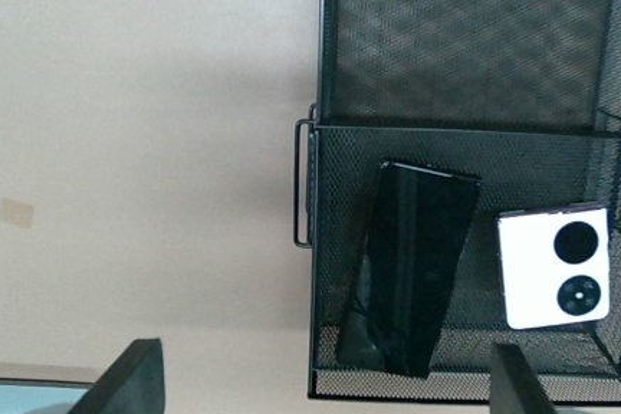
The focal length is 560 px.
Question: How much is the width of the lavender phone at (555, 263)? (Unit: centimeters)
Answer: 7.7 centimeters

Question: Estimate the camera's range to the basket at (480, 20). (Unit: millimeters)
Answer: 485 millimeters

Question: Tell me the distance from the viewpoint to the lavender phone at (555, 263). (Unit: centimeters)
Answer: 38.7 centimeters

